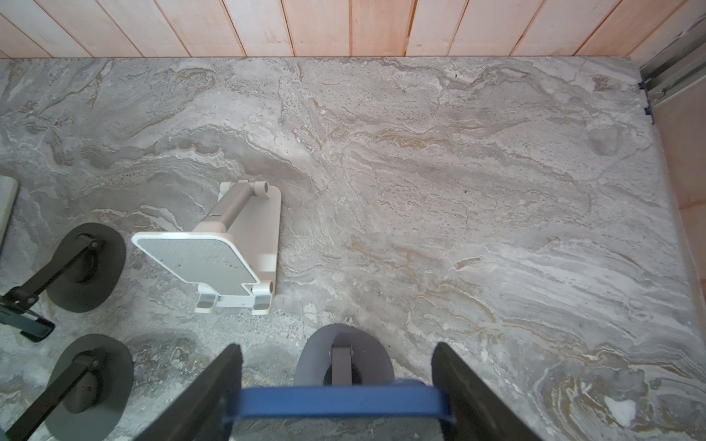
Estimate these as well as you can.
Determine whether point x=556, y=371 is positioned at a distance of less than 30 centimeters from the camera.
yes
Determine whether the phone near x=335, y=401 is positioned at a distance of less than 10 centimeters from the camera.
yes
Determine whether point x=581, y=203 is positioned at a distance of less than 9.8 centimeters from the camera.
no
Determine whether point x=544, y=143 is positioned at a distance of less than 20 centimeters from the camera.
no
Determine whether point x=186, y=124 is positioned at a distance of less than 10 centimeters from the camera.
no
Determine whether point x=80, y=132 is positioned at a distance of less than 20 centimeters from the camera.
no
